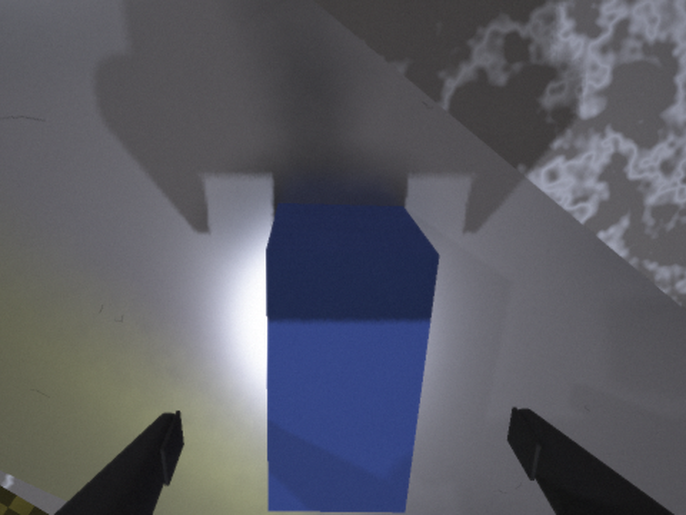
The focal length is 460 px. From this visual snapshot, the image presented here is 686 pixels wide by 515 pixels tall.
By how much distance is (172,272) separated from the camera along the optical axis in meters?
0.179

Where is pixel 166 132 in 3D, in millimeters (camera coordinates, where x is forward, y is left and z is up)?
(160, 63, 44)

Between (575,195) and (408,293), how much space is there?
0.091 metres

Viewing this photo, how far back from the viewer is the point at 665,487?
23.7 cm

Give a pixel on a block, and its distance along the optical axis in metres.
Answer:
[345, 355], 0.137 metres

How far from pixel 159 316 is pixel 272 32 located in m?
0.117

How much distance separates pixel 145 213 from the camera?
0.170 metres

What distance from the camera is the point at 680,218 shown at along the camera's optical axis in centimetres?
18.6

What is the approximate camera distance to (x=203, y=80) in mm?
155

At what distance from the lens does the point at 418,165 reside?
0.171 meters

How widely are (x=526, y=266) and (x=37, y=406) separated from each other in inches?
8.59

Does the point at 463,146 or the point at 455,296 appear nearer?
the point at 463,146

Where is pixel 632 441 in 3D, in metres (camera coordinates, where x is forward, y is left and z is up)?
(0.225, -0.136, -0.086)

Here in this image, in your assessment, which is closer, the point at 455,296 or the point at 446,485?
the point at 455,296

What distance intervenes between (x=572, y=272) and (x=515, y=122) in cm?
6.6

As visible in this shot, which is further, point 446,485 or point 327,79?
point 446,485

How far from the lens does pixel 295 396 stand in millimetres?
141

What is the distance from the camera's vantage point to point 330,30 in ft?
0.501
